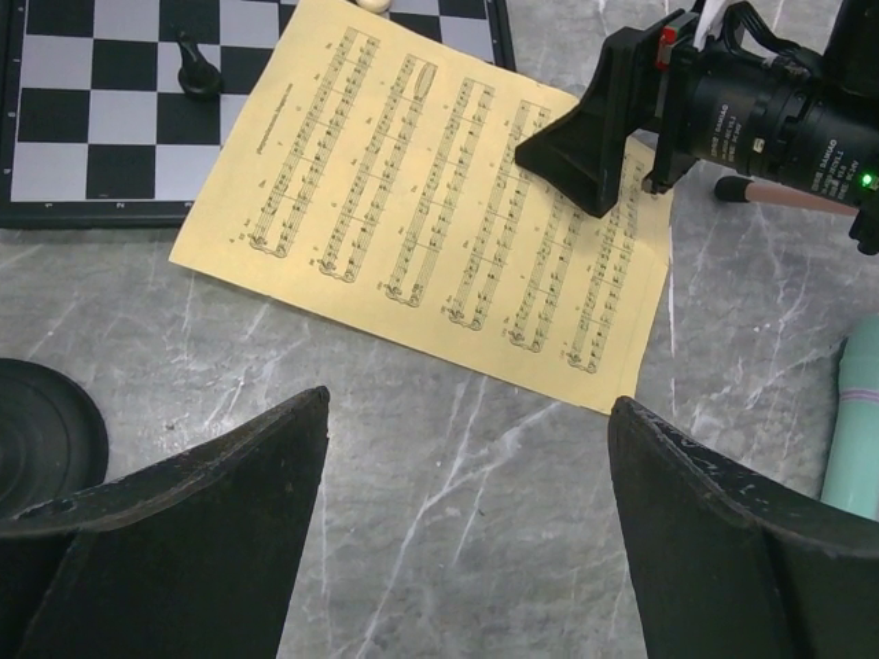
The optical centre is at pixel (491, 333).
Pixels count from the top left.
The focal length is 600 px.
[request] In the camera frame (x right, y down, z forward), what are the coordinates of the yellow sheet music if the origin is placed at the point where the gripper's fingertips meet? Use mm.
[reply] (-69, -91, 217)
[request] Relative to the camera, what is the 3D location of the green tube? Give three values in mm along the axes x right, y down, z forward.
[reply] (265, 31, 406)
